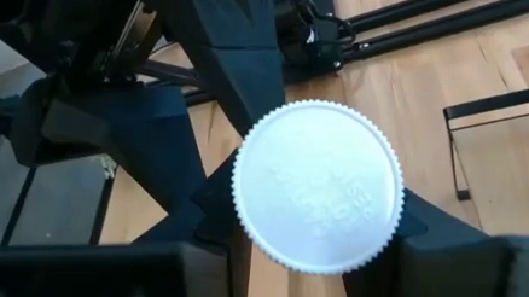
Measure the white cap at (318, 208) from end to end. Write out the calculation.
Actual size ≈ 2.7 cm
Endpoints: (318, 102), (318, 273)
Size in the image = 273 - 102 = 171 px
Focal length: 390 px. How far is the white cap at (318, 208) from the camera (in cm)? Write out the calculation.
Distance = focal length * actual size / size in the image = 390 * 2.7 / 171 = 6.2 cm
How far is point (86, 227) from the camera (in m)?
1.774
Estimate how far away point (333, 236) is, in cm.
6.0
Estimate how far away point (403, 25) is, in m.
0.584
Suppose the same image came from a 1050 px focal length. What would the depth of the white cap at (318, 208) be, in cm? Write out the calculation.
Distance = focal length * actual size / size in the image = 1050 * 2.7 / 171 = 16.6 cm
